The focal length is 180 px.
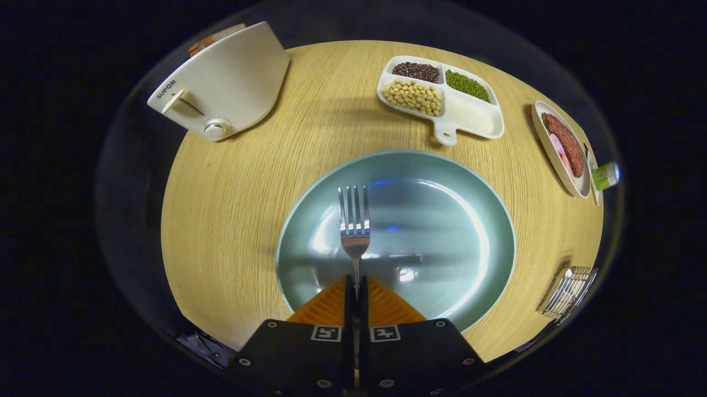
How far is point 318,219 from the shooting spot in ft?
0.50

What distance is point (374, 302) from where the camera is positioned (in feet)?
0.32

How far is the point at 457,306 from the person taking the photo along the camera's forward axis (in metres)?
0.13

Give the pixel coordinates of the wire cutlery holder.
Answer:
(569, 289)

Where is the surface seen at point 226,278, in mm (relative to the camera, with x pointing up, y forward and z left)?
(-109, 170, 170)

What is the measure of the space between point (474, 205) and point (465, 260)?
59 mm

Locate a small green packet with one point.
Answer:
(606, 175)

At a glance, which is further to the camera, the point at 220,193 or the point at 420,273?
the point at 220,193

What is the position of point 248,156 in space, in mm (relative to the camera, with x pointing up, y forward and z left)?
(70, 189, 136)

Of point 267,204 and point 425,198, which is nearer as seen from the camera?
point 425,198

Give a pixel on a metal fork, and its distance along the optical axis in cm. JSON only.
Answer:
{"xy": [354, 226], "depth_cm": 14.4}

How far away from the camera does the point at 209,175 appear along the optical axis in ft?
0.63

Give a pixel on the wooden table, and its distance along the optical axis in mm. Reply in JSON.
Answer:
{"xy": [232, 220], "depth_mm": 179}

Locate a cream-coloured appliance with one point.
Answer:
[232, 82]

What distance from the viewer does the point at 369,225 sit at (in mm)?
150

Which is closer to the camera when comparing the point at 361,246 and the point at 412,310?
the point at 412,310

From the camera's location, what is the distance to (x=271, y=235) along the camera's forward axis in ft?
0.56

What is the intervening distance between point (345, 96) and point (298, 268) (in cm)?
22.9

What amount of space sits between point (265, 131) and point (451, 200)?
0.760 ft

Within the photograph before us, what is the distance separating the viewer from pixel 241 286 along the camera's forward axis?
0.17 metres

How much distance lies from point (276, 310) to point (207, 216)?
167mm

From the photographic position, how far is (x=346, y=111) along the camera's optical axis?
0.18m
